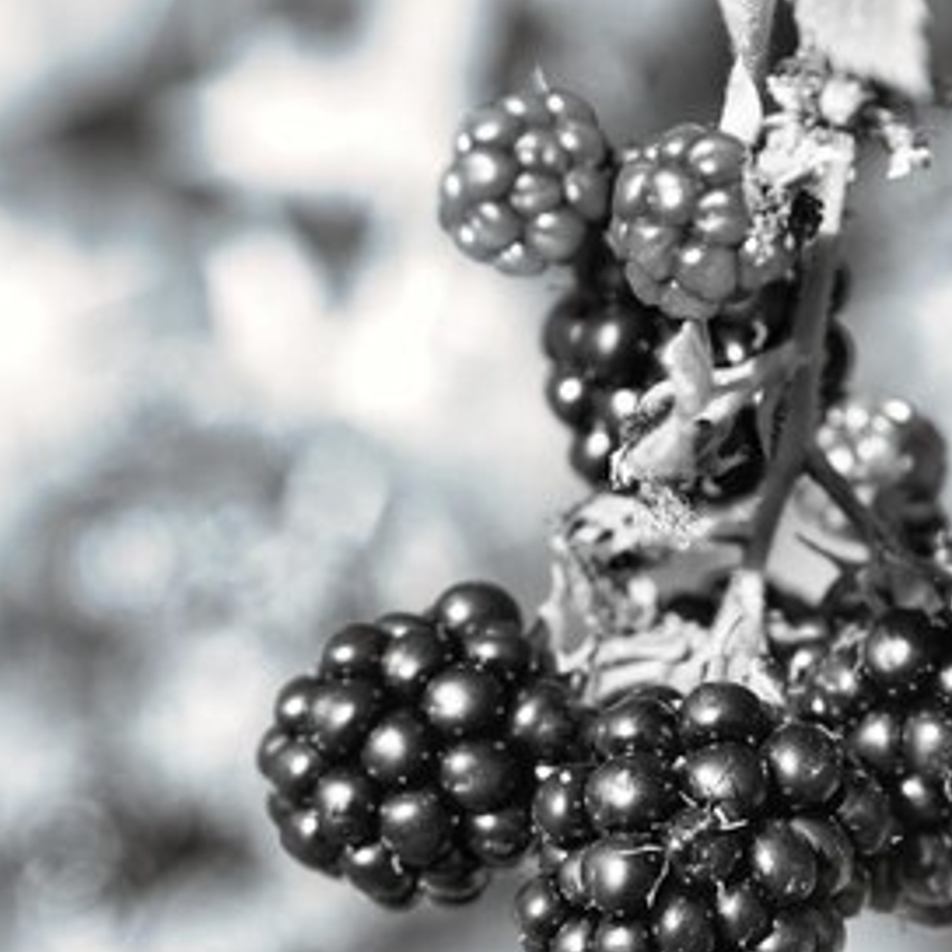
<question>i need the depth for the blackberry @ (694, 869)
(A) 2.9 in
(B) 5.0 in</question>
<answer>(B)</answer>
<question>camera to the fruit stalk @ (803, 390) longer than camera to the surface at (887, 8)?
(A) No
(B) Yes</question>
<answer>(B)</answer>
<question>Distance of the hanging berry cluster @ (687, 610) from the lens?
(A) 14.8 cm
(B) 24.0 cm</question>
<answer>(A)</answer>
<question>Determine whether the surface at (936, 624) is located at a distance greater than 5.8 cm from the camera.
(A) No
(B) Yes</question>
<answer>(B)</answer>
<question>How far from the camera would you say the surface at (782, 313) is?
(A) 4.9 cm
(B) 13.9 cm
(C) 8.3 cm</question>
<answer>(B)</answer>
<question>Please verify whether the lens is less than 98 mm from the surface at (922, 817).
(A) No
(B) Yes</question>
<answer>(A)</answer>
